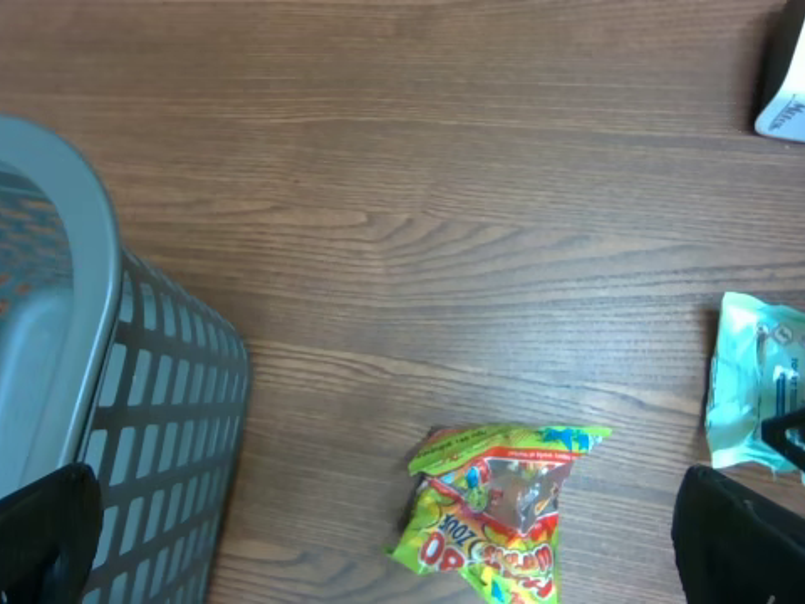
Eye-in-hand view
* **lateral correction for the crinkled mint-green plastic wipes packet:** Right.
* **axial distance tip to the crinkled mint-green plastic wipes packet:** 26.6 centimeters.
